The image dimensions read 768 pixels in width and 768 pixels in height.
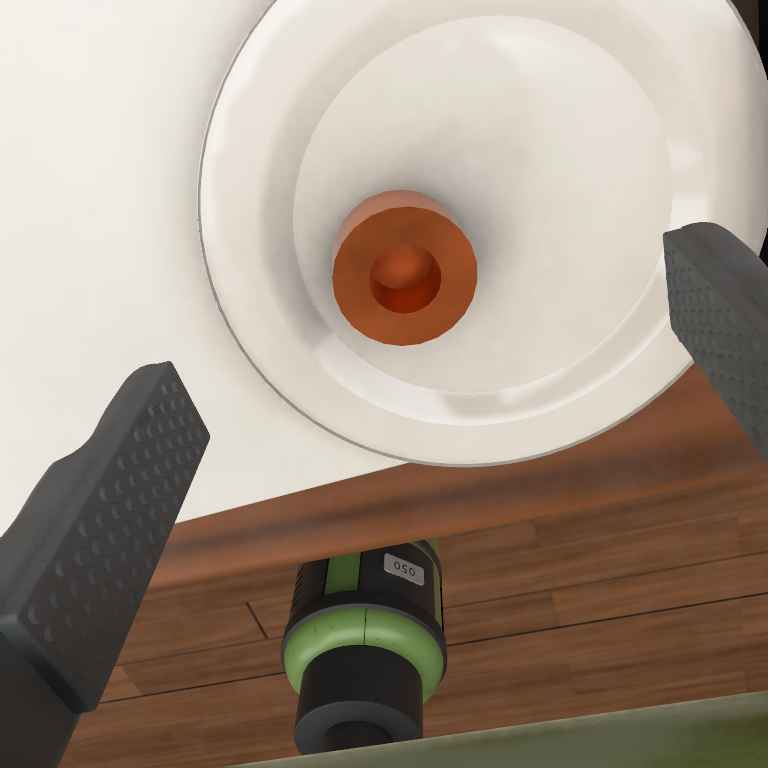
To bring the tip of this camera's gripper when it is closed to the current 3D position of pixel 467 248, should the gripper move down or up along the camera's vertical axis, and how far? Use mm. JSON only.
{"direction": "up", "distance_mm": 32}

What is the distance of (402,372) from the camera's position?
9.70 inches

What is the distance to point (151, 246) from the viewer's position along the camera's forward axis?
0.237m

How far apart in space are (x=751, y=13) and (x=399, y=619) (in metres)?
0.527

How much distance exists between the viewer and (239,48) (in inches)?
7.33

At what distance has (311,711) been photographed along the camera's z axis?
564 millimetres

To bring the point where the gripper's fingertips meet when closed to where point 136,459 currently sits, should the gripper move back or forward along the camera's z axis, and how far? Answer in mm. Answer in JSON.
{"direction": "back", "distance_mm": 19}

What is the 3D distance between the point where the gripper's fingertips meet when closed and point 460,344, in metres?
0.099

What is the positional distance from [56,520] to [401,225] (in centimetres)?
12.6

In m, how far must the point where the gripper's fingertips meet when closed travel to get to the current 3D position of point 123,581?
0.072

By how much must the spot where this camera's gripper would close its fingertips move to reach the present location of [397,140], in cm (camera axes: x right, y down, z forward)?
(-0.2, -6.6, 6.1)

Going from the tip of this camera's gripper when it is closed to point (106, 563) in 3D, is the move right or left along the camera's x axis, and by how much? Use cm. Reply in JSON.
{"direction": "left", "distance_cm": 5.2}

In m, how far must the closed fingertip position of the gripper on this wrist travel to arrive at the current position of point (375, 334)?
0.068

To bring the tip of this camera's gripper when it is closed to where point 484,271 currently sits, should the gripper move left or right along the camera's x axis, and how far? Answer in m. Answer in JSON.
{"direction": "right", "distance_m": 0.027}

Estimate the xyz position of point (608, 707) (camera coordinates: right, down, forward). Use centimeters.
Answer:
(52.7, 76.0, 159.9)

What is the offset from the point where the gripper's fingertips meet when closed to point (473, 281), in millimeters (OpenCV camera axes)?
(21, -23, 61)

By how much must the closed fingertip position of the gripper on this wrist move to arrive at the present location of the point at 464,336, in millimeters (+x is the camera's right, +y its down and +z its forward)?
(22, -8, 95)

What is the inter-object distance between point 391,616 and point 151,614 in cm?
105.8

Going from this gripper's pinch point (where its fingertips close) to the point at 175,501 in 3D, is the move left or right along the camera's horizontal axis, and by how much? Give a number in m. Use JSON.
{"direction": "left", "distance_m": 0.048}

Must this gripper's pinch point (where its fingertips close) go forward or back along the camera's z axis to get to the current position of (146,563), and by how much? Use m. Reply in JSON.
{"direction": "back", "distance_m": 0.023}
